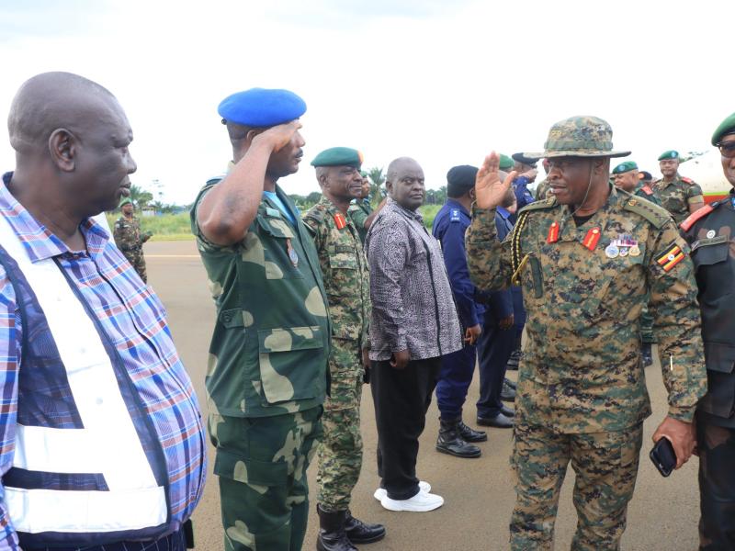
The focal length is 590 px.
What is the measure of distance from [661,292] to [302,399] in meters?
1.55

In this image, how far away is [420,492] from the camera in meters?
3.70

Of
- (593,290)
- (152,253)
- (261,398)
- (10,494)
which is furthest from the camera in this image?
(152,253)

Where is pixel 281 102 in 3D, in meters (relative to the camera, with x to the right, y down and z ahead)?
(-0.32, -0.64, 2.19)

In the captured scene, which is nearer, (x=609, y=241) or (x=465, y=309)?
(x=609, y=241)

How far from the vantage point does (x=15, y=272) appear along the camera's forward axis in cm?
121

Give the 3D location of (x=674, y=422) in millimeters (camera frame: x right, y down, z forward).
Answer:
(1272, 610, 2445)

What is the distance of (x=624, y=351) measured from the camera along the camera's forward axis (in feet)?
8.26

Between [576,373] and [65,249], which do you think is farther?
[576,373]

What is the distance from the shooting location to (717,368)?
8.13ft

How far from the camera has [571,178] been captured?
2.60m

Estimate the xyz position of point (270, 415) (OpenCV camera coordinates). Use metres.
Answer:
(-0.35, 0.50, 2.12)

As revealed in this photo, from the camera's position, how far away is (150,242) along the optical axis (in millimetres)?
29000

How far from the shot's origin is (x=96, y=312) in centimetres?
135

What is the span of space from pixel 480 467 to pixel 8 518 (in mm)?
3506

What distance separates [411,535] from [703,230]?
2.20 metres

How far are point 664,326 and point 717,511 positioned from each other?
811 millimetres

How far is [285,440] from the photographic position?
2.17 m

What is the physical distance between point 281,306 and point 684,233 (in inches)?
75.1

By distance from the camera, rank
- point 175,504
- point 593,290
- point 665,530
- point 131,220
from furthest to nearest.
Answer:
point 131,220 → point 665,530 → point 593,290 → point 175,504

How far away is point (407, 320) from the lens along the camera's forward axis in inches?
141

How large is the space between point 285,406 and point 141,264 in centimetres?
947

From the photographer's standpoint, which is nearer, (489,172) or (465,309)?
(489,172)
